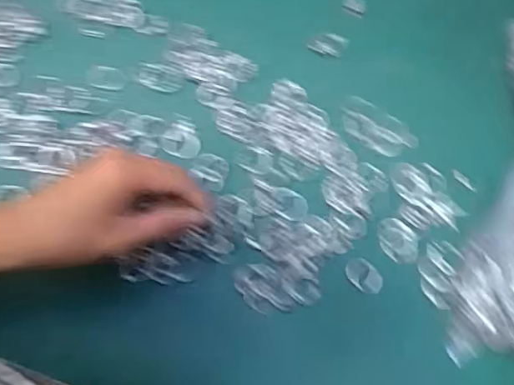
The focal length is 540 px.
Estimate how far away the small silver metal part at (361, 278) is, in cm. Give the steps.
Edges: (348, 261), (379, 291)
True size ≈ 3.2 cm
Size in the image = sqrt((379 - 348)^2 + (291 - 261)^2) = 43 px
Depth = focal length * true size / size in the image = 540 * 3.2 / 43 = 40.2 cm
